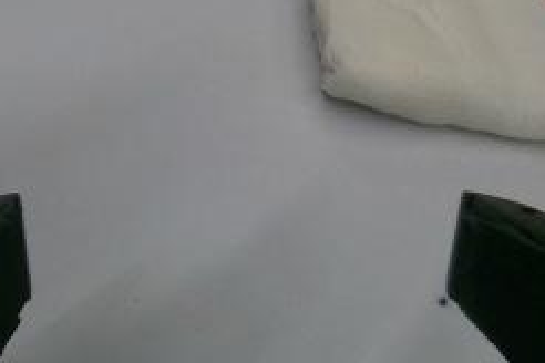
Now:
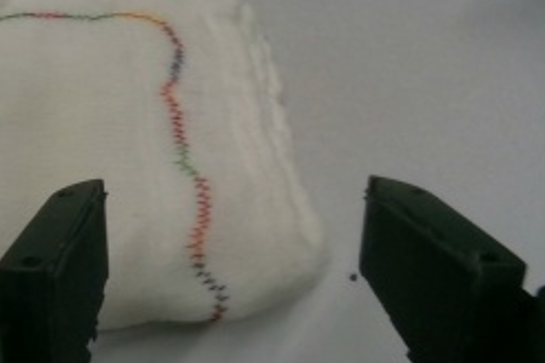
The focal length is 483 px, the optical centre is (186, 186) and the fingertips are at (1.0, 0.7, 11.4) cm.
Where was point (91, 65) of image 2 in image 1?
out of view
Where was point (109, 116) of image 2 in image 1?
[515, 6]
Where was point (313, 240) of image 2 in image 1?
out of view
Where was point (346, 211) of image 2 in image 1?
out of view
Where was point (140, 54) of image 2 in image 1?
out of view
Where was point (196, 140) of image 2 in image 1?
out of view
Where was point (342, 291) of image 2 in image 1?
out of view
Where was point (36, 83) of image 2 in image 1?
out of view
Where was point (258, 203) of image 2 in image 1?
out of view
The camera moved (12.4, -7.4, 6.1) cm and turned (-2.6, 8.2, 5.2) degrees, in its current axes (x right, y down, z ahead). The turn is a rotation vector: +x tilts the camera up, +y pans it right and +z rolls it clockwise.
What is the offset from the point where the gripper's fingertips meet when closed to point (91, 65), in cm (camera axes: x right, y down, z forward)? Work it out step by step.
In image 1: out of view, so can't triangulate
Estimated depth ≈ 16.0 cm
Right of the camera = (x − centre x) × depth / focal length = (91 − 186) × 16.0 / 483 = -3.1 cm
Down from the camera = (y − centre y) × depth / focal length = (65 − 186) × 16.0 / 483 = -4.0 cm
Offset = (right, down, depth) − fingertips = (-3.1, -4.0, 16.0) − (1.0, 0.7, 11.4) = (-4.1, -4.7, 4.6) cm
Between the fingers? no
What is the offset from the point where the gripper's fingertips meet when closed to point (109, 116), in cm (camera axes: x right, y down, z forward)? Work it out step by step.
In image 1: (515, 6)
Lens distortion: small
With the camera's turn undone = (515, 6) rotated by (2.6, -8.2, -5.2) degrees = (410, -29)
Shift in x = 410 − 109 = 301 px
Pixels from centre = 410 − 186 = 224 px
Depth = (focal length × move right − pixels from centre × move ahead) / shift = (483 × 12.4 − 224 × 6.1) / 301 = (5989.2 − 1366.4) / 301 = 4622.8 / 301 = 15.4 cm
Right of the camera = (x − centre x) × depth / focal length = (109 − 186) × 15.4 / 483 = -2.5 cm
Down from the camera = (y − centre y) × depth / focal length = (116 − 186) × 15.4 / 483 = -2.2 cm
Offset = (right, down, depth) − fingertips = (-2.5, -2.2, 15.4) − (1.0, 0.7, 11.4) = (-3.5, -2.9, 4.0) cm
Between the fingers? no
